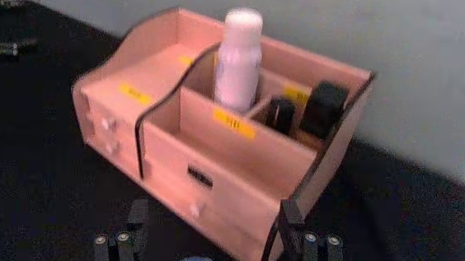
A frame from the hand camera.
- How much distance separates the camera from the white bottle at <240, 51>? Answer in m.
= 0.305
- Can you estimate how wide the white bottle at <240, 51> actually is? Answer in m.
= 0.041
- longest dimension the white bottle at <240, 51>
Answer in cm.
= 10.2
